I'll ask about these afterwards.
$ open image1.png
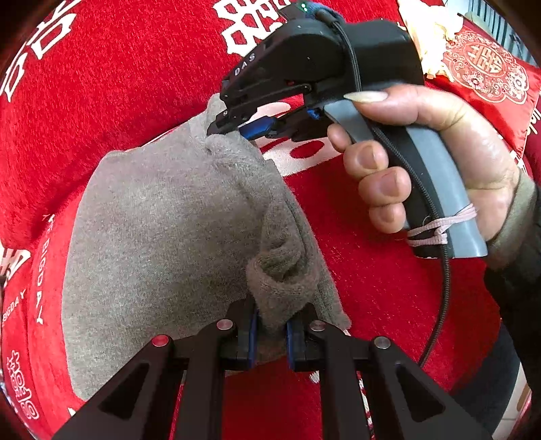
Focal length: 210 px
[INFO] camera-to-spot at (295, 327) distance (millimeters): 79
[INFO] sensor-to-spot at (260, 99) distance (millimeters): 123
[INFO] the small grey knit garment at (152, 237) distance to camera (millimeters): 137
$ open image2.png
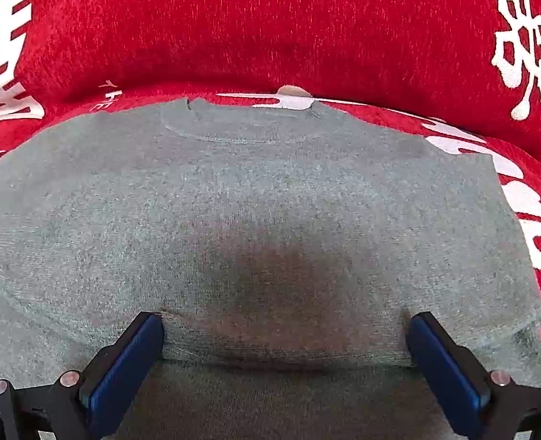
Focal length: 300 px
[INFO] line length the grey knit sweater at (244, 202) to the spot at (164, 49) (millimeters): 241
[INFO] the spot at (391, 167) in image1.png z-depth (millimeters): 83
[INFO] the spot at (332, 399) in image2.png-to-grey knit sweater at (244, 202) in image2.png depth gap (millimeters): 77
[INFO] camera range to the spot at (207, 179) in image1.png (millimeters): 156
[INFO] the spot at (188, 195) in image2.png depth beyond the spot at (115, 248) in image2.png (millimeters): 31
